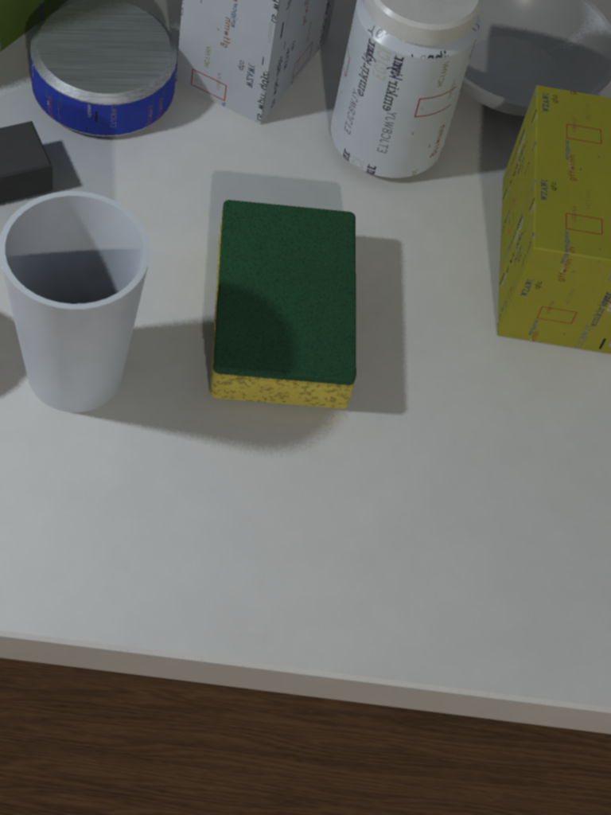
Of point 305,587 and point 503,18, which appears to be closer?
point 305,587

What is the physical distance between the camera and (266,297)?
2.555ft

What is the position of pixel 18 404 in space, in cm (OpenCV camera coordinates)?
(-14.8, -0.1, 75.8)

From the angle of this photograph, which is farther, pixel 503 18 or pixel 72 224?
pixel 503 18

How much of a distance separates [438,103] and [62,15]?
22.9cm

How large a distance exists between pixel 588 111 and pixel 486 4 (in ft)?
0.538

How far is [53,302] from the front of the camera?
2.191ft

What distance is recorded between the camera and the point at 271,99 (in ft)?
2.894

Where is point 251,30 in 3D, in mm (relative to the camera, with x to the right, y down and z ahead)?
(-31, -213, 831)

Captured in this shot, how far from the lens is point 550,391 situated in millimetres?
807

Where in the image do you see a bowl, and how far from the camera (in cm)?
(537, 52), 94.5 cm

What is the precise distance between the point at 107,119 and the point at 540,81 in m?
0.279

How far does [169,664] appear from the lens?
70.4 cm

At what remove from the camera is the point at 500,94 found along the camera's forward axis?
0.920 m

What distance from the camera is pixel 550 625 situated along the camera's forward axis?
28.75 inches

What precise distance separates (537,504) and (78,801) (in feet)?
2.280

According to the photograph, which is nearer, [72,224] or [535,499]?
[72,224]

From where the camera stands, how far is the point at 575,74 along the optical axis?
0.932 meters

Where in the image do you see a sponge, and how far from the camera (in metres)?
[285, 306], 0.777 metres
